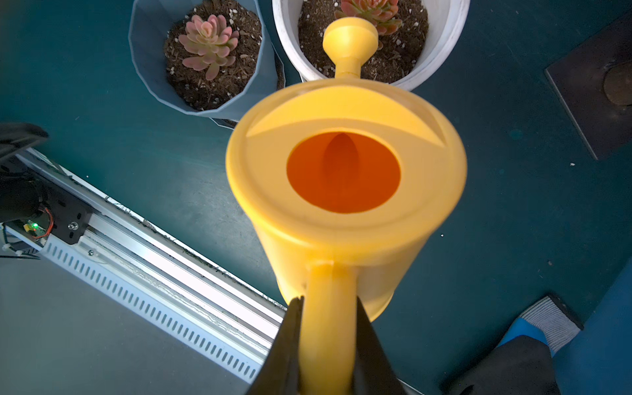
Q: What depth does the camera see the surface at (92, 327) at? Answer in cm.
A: 40.8 cm
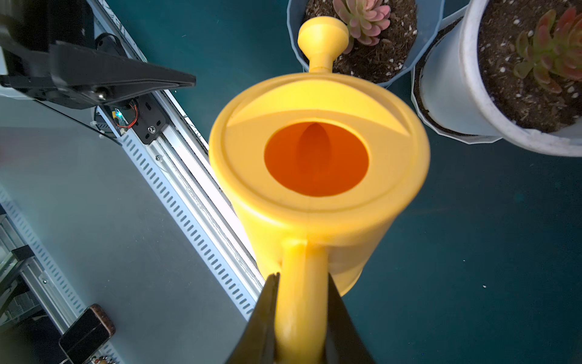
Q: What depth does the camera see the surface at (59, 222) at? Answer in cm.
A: 46.6 cm
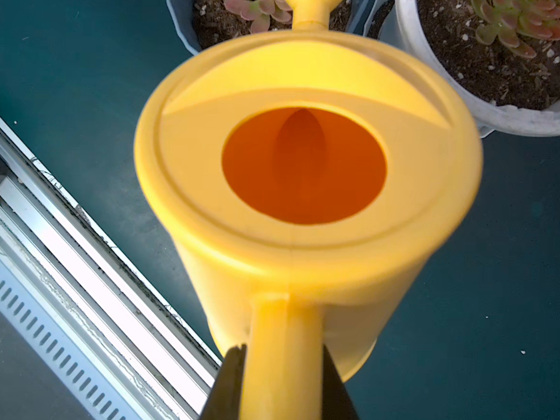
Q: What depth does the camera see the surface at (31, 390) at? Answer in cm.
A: 36.8 cm
